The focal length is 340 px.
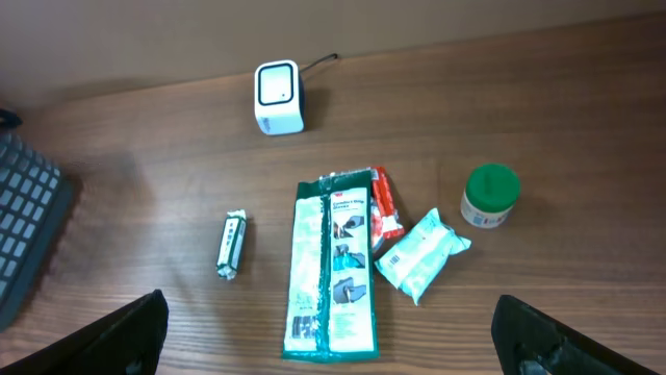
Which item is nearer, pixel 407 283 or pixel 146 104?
pixel 407 283

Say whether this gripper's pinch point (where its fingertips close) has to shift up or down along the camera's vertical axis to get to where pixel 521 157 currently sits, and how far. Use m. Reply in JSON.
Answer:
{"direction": "up", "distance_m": 0.082}

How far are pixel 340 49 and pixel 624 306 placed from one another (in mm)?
660

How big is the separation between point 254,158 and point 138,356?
1.987 ft

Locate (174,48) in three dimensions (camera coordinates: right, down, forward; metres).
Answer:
(-0.352, -0.312, 0.759)

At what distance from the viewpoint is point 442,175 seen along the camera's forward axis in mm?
568

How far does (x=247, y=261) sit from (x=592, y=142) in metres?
0.599

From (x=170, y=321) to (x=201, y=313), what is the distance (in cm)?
5.5

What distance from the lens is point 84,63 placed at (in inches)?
31.69

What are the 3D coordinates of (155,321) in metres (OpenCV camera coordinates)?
(-0.046, 0.036, 0.089)

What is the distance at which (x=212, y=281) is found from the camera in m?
0.561

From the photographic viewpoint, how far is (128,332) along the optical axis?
77mm

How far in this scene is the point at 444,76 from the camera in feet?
2.208

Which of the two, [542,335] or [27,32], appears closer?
[542,335]

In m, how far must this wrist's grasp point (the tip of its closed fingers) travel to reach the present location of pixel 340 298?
0.390

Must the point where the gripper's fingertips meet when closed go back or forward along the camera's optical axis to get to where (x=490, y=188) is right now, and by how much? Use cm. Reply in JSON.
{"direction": "forward", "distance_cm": 35.5}

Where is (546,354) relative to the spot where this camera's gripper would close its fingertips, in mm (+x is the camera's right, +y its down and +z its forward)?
(47, 1, -23)

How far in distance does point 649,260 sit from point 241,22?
79.0cm

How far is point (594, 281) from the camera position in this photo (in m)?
0.445

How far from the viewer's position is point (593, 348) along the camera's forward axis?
64 mm

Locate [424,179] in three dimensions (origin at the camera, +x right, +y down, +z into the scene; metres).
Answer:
(0.159, -0.011, 0.571)

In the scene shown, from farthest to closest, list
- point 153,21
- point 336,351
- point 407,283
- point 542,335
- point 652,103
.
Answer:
point 153,21 → point 652,103 → point 407,283 → point 336,351 → point 542,335

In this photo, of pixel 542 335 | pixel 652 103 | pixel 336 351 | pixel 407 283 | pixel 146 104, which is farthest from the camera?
pixel 146 104

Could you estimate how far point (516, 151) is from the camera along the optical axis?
1.841 ft

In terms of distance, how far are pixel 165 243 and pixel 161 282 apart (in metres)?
0.074

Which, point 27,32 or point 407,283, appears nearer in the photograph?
point 407,283

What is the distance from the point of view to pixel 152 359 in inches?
3.44
